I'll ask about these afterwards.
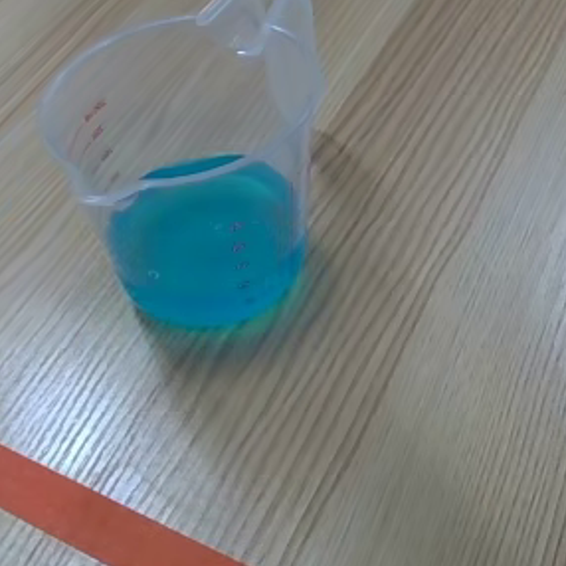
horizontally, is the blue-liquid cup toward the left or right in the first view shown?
left
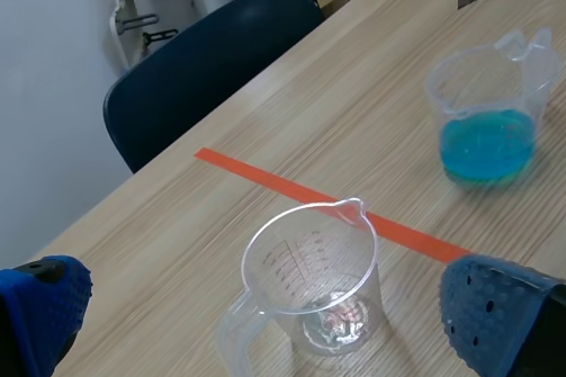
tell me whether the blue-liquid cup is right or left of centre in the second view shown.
right
